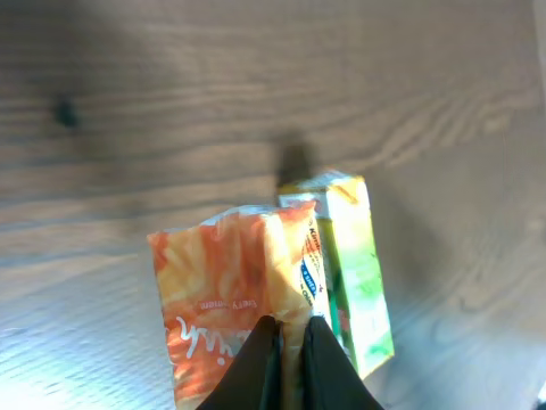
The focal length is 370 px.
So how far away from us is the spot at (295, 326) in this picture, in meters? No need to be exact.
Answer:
0.08
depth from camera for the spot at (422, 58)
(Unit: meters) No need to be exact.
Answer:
0.39
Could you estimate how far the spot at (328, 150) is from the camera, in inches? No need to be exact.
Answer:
12
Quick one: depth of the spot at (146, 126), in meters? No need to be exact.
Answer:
0.22
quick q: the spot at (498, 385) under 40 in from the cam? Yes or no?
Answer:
yes
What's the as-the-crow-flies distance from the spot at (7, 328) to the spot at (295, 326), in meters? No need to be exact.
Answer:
0.16
